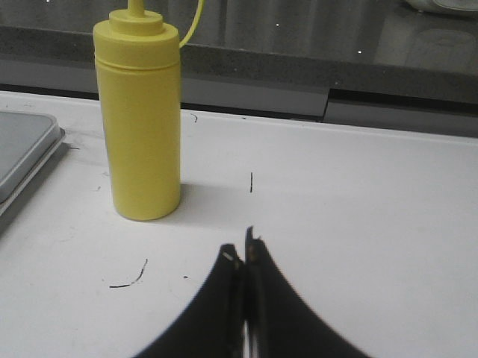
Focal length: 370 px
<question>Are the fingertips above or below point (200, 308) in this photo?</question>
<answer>above</answer>
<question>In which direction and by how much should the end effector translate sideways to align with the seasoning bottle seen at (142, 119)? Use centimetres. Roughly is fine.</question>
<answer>8 left</answer>
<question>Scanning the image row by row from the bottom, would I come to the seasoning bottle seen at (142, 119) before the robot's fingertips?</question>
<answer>no</answer>
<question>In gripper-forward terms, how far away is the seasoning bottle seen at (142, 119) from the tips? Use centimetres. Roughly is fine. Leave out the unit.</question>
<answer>17</answer>
